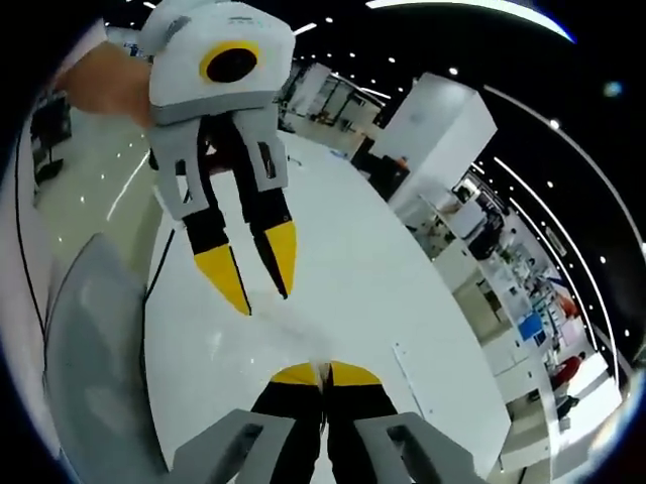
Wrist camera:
what depth is the surface at (383, 119) at
Give it in centimeters.
288.9
Report the point-to-point distance between the surface at (383, 119) and the surface at (375, 118). Give it in centimeters.
18.7
If you stretched a string from the surface at (201, 115) straight to the surface at (319, 78), how long would it be? Give it in centimeters.
599.3
What's the as-the-crow-flies distance from the surface at (363, 207) to the surface at (205, 344)? Give it in centimeters.
96.9
